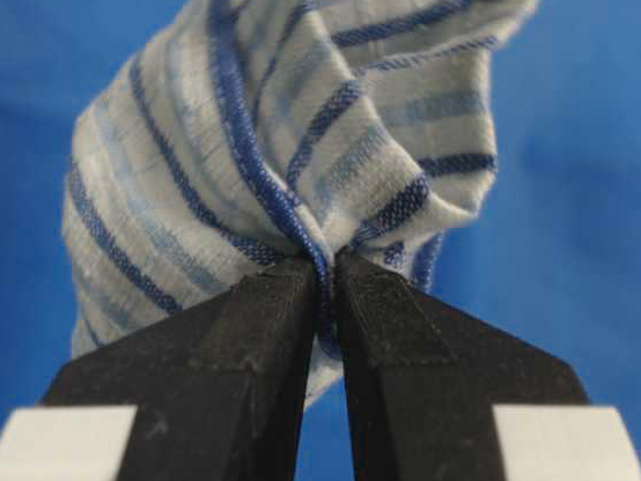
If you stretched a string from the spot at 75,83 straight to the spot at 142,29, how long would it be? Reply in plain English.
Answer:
distance from the spot at 75,83 to the spot at 142,29 is roughly 5.2 cm
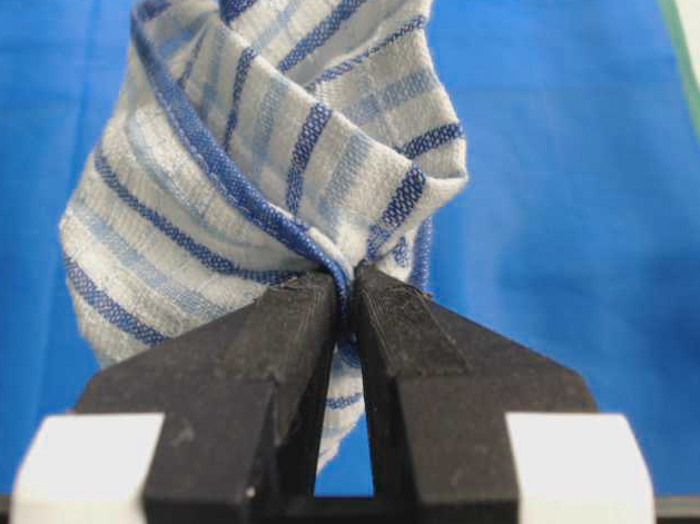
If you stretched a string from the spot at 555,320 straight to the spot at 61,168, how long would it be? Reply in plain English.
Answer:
distance from the spot at 555,320 to the spot at 61,168 is roughly 41.6 cm
